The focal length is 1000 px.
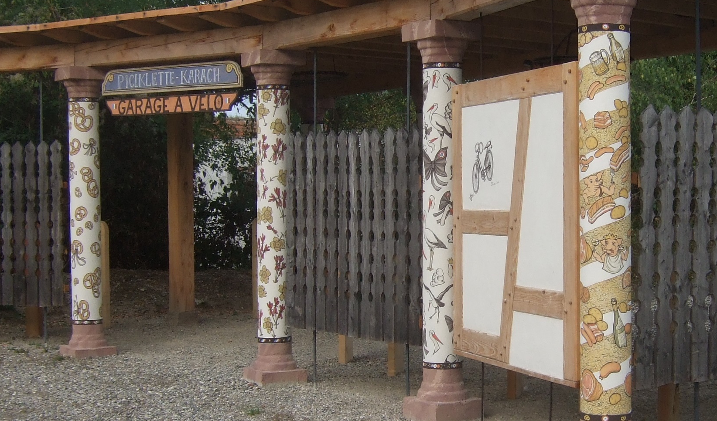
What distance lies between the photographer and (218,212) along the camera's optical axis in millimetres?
18058

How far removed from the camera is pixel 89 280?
34.7 ft

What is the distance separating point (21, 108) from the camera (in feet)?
48.2

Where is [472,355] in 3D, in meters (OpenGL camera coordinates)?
(0.76, -0.96, -6.57)

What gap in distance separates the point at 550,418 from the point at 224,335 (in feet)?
22.3

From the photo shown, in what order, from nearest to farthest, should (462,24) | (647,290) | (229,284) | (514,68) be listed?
(647,290)
(462,24)
(514,68)
(229,284)

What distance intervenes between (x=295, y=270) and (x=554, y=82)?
386 centimetres

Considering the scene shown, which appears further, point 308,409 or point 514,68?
point 514,68

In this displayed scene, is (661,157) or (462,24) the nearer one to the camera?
(661,157)

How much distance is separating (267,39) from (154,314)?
641 cm

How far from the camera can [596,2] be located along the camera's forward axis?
5368 mm

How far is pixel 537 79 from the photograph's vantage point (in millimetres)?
5851

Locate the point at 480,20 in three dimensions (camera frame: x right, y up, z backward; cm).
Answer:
(89, 139, -723)

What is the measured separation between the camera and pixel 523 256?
601cm

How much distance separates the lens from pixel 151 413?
7.95 meters

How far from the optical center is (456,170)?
6745 millimetres

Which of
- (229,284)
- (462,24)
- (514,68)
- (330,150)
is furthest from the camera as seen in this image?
(229,284)

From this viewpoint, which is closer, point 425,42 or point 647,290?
point 647,290

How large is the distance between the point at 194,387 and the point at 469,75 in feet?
17.4

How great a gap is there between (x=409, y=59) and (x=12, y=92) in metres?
8.82

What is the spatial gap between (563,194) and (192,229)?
8.32 meters

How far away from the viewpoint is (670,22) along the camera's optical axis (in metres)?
8.80

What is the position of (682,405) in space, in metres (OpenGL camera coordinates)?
(2.56, -1.54, -7.78)
